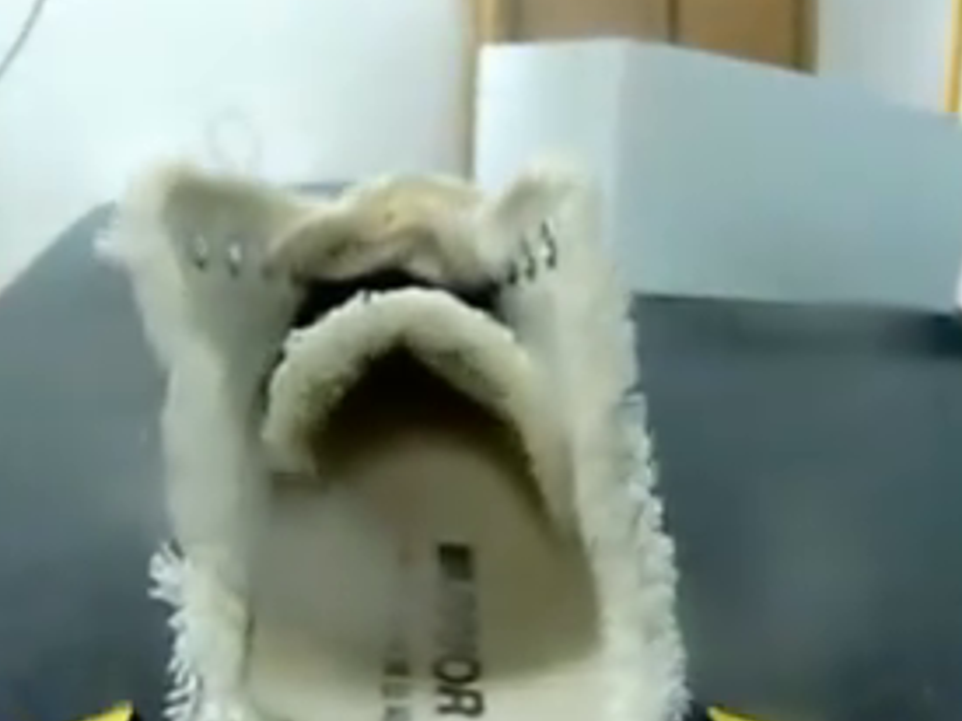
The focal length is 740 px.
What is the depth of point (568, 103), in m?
0.418
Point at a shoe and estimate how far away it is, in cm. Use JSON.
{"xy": [411, 652], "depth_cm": 12.7}
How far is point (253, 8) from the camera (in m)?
1.283
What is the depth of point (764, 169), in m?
0.369
